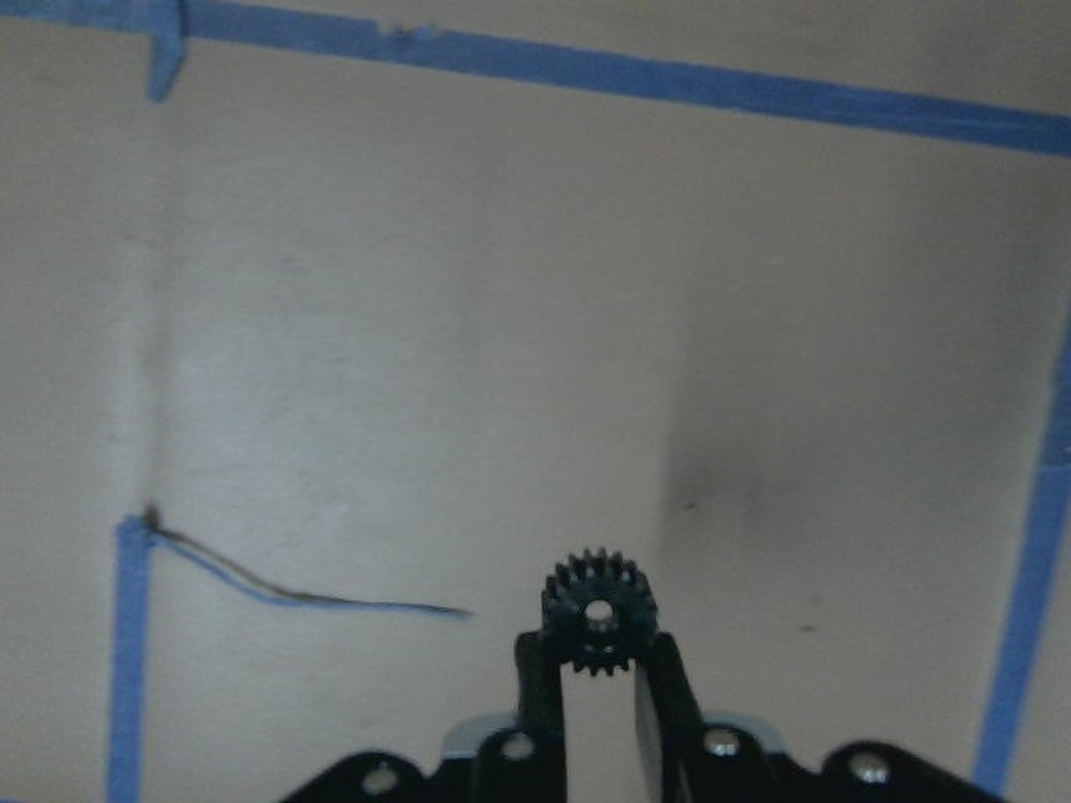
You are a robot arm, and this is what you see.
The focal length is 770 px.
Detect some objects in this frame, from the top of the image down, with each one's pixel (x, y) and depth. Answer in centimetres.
1. blue tape: [467, 54], 19.9 cm
2. blue tape: [169, 76], 20.3 cm
3. blue tape: [133, 537], 22.2 cm
4. blue tape: [1038, 562], 20.9 cm

